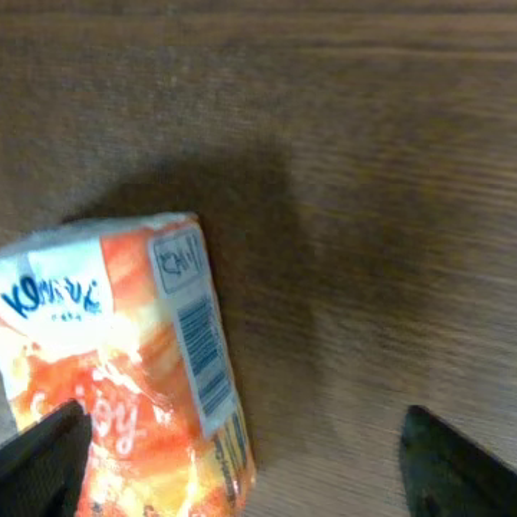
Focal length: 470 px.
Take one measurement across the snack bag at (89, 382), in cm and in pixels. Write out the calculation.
Real size ~ 5.5 cm
Edges: (9, 401), (225, 352)
Apparent size = sqrt((225 - 9)**2 + (401 - 352)**2) = 221 px
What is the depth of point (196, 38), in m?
0.10
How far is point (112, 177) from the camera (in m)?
0.12
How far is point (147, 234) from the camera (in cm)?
9.3
